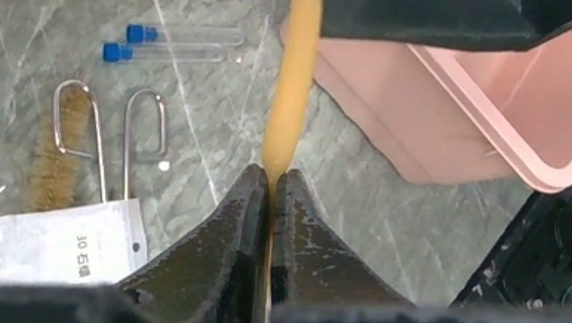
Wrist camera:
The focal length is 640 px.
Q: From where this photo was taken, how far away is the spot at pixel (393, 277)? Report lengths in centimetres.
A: 49.1cm
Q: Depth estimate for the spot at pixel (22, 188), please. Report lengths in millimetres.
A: 383mm
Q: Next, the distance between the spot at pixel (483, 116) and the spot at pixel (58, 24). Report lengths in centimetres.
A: 27.3cm
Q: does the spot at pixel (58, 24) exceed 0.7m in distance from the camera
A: no
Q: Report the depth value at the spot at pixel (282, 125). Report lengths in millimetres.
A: 142mm
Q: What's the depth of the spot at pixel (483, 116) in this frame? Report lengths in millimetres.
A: 368mm
